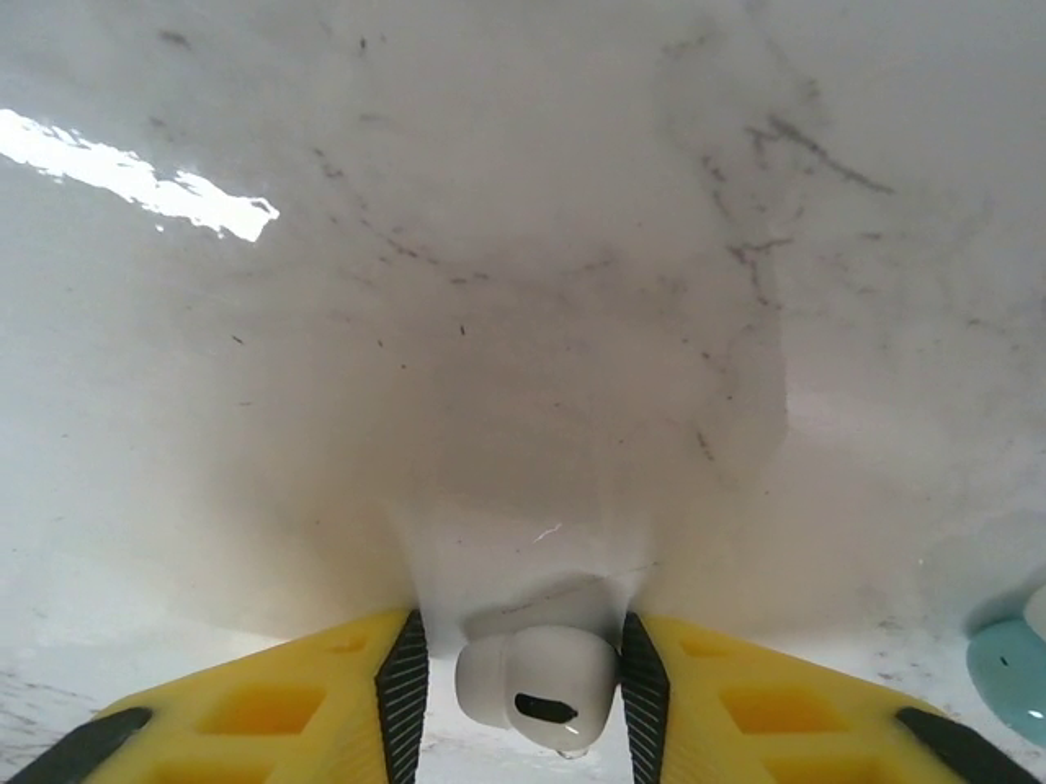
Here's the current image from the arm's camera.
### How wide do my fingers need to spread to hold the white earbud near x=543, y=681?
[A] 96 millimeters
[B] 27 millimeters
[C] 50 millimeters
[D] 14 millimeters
D

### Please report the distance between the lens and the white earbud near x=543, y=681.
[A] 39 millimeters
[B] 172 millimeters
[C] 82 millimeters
C

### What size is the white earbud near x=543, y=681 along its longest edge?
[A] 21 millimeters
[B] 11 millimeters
A

